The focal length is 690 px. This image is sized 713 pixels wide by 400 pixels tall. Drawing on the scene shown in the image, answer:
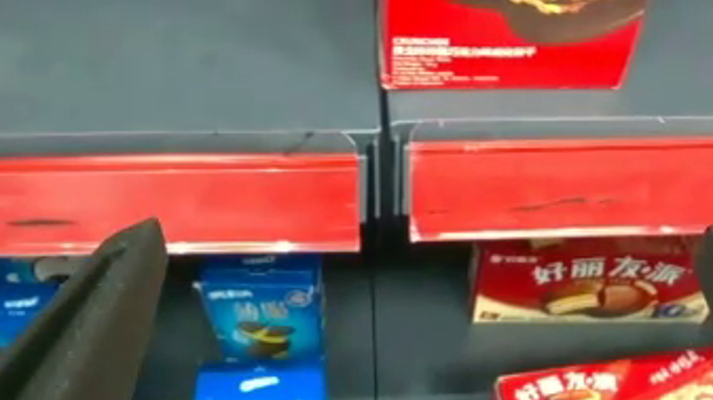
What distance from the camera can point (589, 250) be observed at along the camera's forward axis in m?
0.584

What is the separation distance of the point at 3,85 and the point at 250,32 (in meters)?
0.110

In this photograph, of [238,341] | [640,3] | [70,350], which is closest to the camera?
[70,350]

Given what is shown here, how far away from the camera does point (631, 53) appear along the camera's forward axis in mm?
300

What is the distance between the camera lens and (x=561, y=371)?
50.9 centimetres

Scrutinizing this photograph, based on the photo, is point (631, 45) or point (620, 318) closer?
point (631, 45)

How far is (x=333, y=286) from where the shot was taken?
688 millimetres

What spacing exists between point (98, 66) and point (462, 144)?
16.6 cm

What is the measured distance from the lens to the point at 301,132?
0.282 meters

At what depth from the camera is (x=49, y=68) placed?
1.038 ft

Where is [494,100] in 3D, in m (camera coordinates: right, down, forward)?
(0.057, -0.040, 0.285)

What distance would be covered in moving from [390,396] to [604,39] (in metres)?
0.418

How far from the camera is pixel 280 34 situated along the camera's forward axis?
1.088 ft

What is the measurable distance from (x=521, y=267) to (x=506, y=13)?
371 mm

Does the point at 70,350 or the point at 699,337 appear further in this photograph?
the point at 699,337

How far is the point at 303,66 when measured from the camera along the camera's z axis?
1.034 feet

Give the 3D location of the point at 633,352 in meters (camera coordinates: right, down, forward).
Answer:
(0.261, 0.143, 0.625)

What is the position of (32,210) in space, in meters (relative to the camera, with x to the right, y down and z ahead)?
(-0.133, 0.005, 0.290)

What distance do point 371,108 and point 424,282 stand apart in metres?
0.418

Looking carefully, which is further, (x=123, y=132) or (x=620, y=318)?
(x=620, y=318)

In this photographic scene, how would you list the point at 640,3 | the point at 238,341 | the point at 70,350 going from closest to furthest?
the point at 70,350, the point at 640,3, the point at 238,341

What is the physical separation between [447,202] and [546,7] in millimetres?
82

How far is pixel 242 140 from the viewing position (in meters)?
0.284
